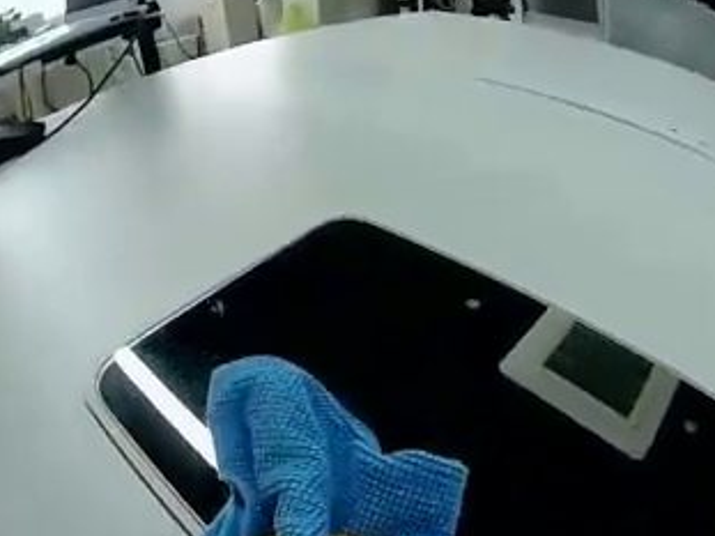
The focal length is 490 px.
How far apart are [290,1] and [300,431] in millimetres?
4169

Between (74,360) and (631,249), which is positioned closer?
(74,360)

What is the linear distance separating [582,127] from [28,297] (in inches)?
18.03

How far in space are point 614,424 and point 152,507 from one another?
0.160 metres

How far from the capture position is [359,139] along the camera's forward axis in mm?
367

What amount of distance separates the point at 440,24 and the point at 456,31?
0.359 feet

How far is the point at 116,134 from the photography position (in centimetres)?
43.7

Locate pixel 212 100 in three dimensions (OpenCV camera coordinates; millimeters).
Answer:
(-153, -189, 498)

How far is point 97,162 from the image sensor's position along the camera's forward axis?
37.8 centimetres

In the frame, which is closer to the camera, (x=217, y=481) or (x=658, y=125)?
(x=217, y=481)

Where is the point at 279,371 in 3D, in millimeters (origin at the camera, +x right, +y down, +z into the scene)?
(-23, 30, 139)

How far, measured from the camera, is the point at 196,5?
4.220 meters

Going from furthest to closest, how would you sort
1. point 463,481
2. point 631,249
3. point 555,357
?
point 631,249 → point 555,357 → point 463,481

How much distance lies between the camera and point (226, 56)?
0.728 metres

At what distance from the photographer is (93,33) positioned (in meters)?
0.632

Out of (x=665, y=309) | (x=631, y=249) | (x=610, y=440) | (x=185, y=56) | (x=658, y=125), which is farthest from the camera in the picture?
(x=185, y=56)

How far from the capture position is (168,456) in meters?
0.143

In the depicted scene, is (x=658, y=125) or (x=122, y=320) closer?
(x=122, y=320)

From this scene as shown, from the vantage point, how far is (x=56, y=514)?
12.5cm

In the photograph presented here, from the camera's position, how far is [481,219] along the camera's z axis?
26.6 cm

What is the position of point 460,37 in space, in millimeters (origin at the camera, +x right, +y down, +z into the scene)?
(193, -406, 777)

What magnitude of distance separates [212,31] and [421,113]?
185.83 inches

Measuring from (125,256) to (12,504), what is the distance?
154mm
